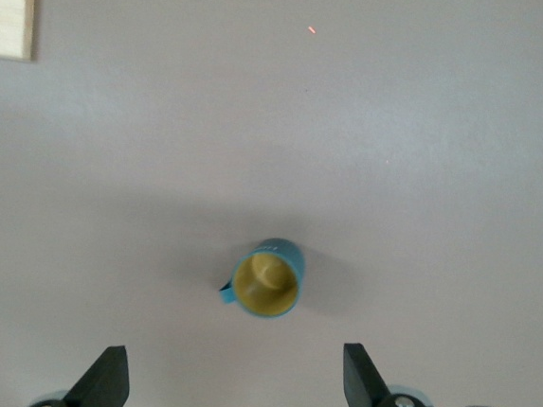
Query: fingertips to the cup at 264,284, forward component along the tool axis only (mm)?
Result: 339 mm
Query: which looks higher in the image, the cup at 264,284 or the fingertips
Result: the cup at 264,284
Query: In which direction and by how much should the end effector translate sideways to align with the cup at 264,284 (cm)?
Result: right: 2.1 cm
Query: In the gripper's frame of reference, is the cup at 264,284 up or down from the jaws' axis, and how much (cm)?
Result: down: 7.3 cm
